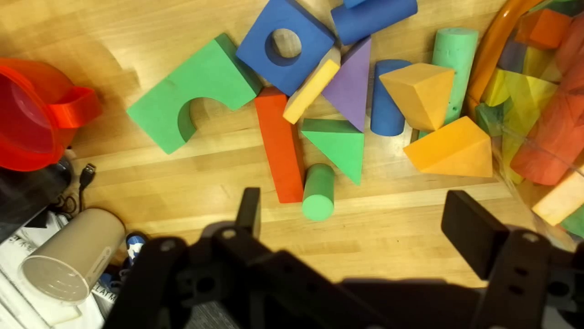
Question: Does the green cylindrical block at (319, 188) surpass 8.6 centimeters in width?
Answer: no

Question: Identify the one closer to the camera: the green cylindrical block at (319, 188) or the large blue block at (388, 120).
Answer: The large blue block is in front.

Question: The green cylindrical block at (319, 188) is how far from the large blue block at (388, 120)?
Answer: It comes to 11.5 centimeters.

